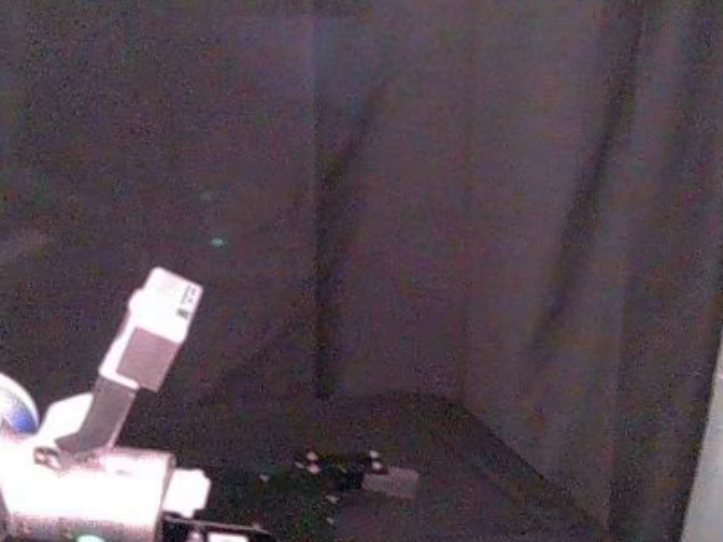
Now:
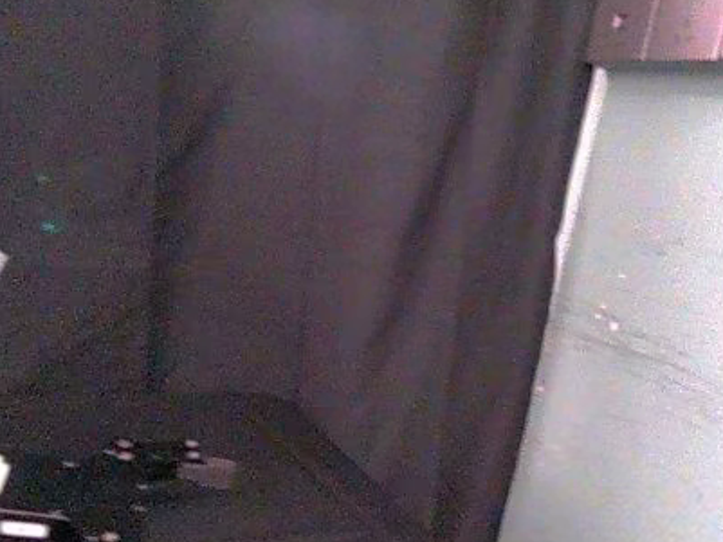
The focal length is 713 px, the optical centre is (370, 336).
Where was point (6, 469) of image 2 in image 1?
[209, 483]
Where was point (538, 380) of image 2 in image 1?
[720, 368]
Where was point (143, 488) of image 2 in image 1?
[332, 500]
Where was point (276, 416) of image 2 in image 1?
[443, 415]
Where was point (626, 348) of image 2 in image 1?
out of view
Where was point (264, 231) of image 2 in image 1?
[421, 231]
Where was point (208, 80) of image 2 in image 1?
[359, 87]
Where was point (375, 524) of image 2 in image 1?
[555, 526]
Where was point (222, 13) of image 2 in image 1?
[370, 20]
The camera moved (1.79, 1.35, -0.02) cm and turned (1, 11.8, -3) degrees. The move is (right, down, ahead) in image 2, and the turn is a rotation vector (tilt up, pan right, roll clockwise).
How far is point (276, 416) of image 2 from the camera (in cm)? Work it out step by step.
In image 1: (443, 415)
Lens distortion: small
With the camera's turn undone = (443, 415) rotated by (-1, -11.8, 3) degrees = (291, 428)
Shift in x = 291 - 276 = 15 px
Pixels from centre = 291 - 370 = -79 px
Depth = (focal length * move right - pixels from centre * move ahead) / shift = (713 * 1.79 - (-79) * (-0.02)) / 15 = (1276.27 - 1.58) / 15 = 1274.69 / 15 = 85.0 cm
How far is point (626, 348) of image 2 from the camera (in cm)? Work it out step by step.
In image 1: out of view, so can't triangulate
Estimated depth ~ 81.8 cm
